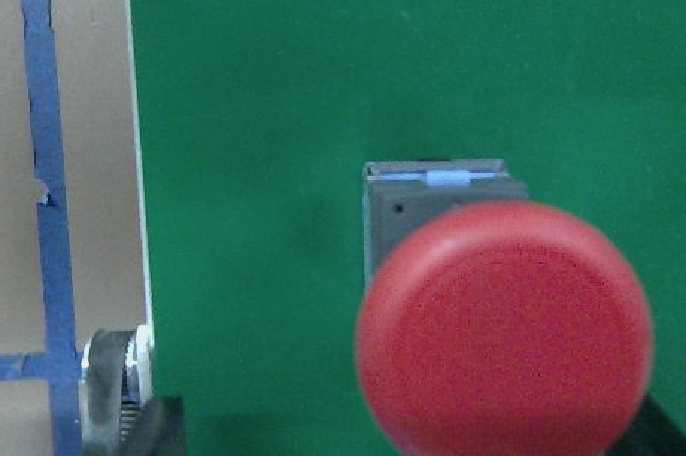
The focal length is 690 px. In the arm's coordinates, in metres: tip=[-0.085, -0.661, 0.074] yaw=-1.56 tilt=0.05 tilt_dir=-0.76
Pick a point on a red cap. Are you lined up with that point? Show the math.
Red cap: at (503, 347)
Where the gripper would land: (389, 402)
Gap right in the picture ≈ 0.011 m
Gap up in the picture ≈ 0.034 m
Picture right, in the arm's axes = (cos(yaw), sin(yaw)) = (cos(-1.56), sin(-1.56)) = (0.011, -1.000)
Picture up, in the arm's axes = (-sin(yaw), cos(yaw)) = (1.000, 0.011)
Move = gap right × picture right + gap up × picture up = 0.011 × (0.011, -1.000) + 0.034 × (1.000, 0.011) = (0.034, -0.011) m
New position = tip + move = (-0.085, -0.661) + (0.034, -0.011) = (-0.051, -0.672) m
Distance to move = √(0.034² + (-0.011)²) = 0.036 m
Lined up (within 0.02 m)? 0.036 ≥ 0.02, so no
